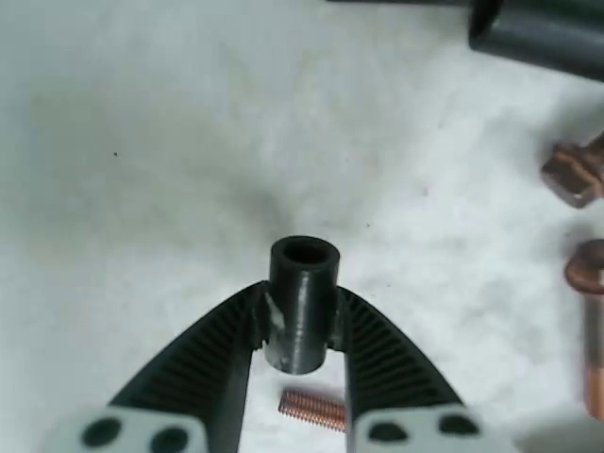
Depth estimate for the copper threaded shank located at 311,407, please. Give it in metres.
I'd say 0.154 m.
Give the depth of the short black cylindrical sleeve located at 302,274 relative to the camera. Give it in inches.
About 4.0 in.
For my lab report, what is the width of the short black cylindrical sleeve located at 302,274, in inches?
I'd say 0.7 in.
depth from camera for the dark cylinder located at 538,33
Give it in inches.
I'd say 3.3 in.
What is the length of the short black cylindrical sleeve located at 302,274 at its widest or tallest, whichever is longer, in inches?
Approximately 1.4 in.
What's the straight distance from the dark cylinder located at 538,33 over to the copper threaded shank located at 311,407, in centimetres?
Roughly 13.2 cm.
